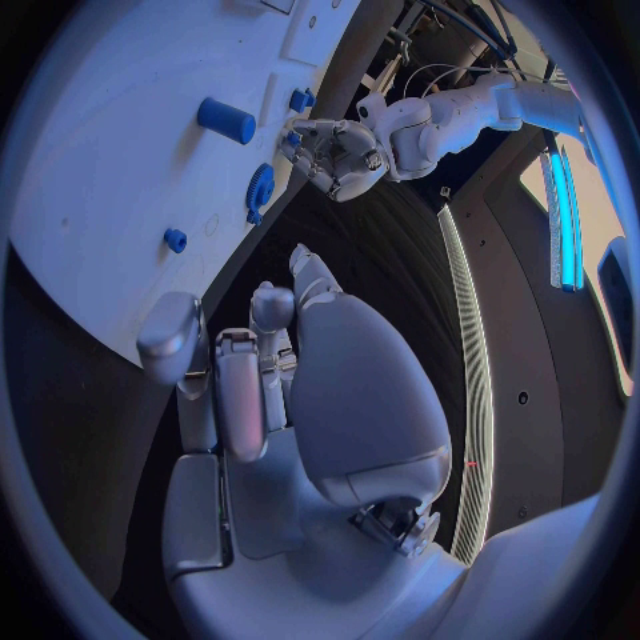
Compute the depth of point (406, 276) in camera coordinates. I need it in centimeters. It's roughly 112.3 cm from the lens.
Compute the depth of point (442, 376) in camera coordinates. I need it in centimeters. It's roughly 105.1 cm from the lens.
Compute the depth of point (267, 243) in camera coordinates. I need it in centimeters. It's roughly 46.5 cm from the lens.
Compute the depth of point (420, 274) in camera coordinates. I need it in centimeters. It's roughly 129.0 cm from the lens.
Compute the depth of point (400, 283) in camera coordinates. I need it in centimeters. It's roughly 105.5 cm from the lens.
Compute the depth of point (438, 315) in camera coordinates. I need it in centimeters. It's roughly 126.5 cm from the lens.
